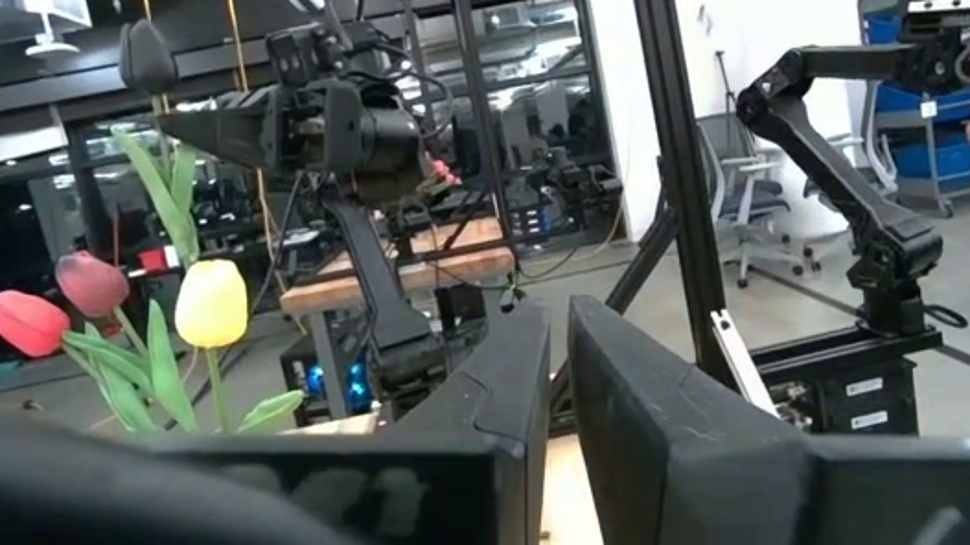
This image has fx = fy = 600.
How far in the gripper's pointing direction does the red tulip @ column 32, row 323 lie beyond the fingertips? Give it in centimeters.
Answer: 23.3 centimetres
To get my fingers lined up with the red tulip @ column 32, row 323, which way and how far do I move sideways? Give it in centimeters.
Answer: left by 31.4 centimetres
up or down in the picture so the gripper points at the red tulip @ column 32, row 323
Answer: down
